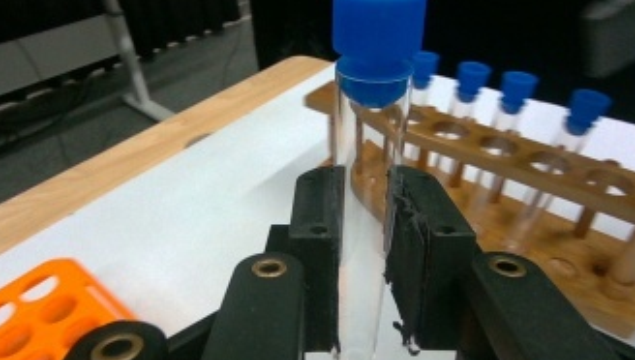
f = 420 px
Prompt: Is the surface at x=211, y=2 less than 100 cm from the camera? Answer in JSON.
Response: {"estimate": false}

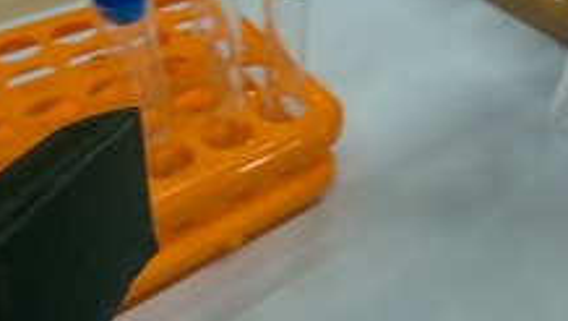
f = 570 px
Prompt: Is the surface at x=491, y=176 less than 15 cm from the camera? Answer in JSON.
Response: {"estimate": false}

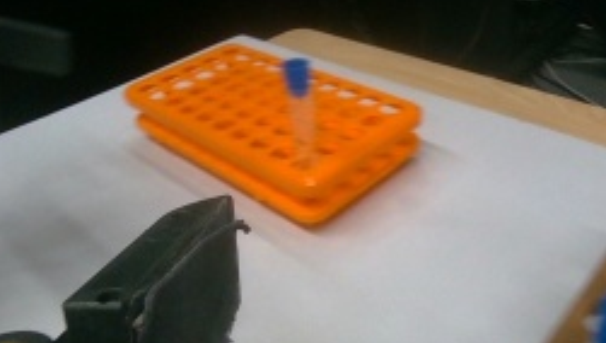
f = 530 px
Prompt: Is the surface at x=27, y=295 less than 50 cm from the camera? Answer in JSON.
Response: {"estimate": true}

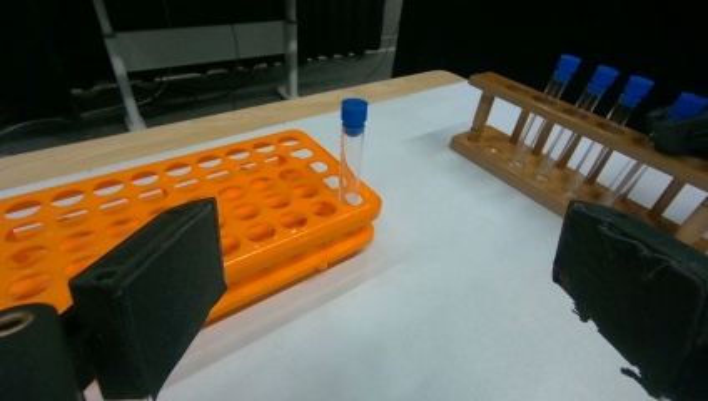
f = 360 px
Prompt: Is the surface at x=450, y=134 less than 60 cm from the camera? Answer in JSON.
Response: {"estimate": true}

